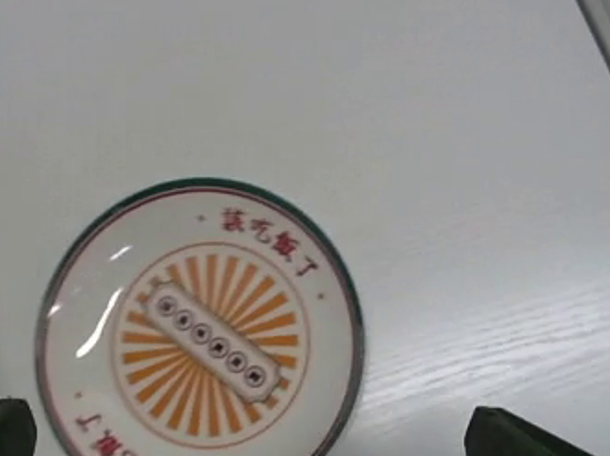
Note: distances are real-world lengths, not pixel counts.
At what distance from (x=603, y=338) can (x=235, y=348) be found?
0.20m

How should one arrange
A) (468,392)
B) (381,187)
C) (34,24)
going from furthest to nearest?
(34,24) > (381,187) > (468,392)

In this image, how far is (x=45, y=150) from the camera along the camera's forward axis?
1.568 feet

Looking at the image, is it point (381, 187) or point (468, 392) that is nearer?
point (468, 392)

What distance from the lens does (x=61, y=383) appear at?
1.432 feet

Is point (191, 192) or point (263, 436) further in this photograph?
point (191, 192)

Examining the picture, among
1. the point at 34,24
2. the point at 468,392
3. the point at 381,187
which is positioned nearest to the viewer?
the point at 468,392

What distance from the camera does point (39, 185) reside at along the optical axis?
47.2cm

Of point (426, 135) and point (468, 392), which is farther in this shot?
point (426, 135)

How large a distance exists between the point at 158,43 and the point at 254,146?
9.9 cm

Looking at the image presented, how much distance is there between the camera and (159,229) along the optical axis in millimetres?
451

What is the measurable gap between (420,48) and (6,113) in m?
0.27

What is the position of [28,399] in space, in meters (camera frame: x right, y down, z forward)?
(-0.174, 0.107, 0.438)

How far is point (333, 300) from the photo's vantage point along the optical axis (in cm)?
42.4

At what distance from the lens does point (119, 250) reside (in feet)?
1.48

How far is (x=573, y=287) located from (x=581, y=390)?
0.06 m

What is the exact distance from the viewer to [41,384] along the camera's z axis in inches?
17.24

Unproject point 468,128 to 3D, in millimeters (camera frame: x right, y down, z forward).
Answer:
(94, -57, 439)

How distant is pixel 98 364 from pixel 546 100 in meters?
0.31

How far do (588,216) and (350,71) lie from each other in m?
0.16

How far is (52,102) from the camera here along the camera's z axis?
0.49 meters

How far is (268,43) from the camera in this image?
0.47m

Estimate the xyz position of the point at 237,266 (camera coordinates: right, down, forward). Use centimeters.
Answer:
(-4.1, 2.4, 43.8)
